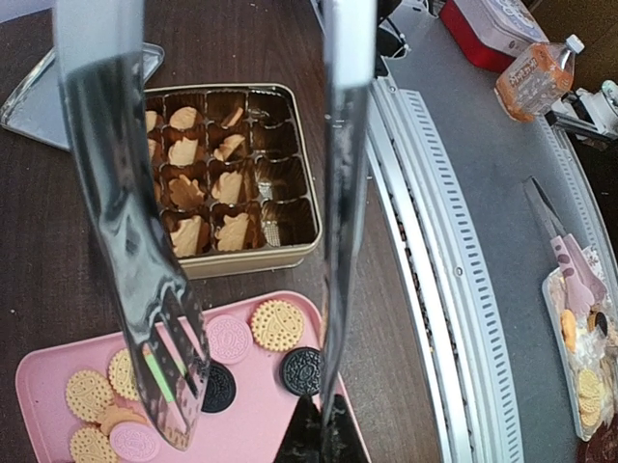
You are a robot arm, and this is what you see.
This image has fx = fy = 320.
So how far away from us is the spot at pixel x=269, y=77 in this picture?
39 centimeters.

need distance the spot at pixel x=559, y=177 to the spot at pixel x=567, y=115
23 centimeters.

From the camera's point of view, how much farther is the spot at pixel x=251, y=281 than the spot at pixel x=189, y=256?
6 centimeters.

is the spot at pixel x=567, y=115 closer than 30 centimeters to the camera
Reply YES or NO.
NO.

